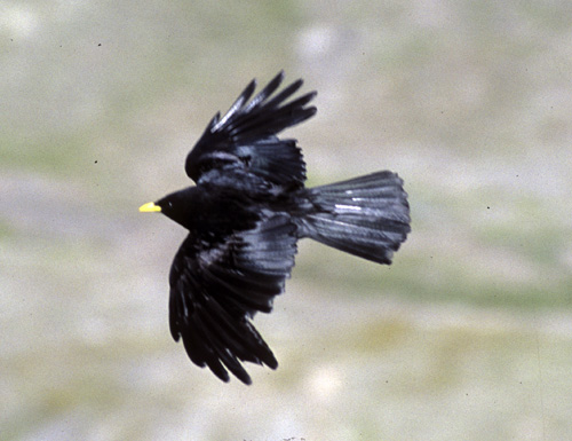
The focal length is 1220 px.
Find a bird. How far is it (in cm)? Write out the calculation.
Location: (261, 225)
Opposite edges: (190, 357), (316, 94)
Size in the image = √((316 - 190)² + (357 - 94)²) = 292 px
Physical size ≈ 41.0 cm
Depth = focal length × physical size / size in the image = 1220 × 41.0 / 292 = 171.3 cm
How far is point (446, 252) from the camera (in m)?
1.88
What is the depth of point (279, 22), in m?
1.95
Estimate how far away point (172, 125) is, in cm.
188.9
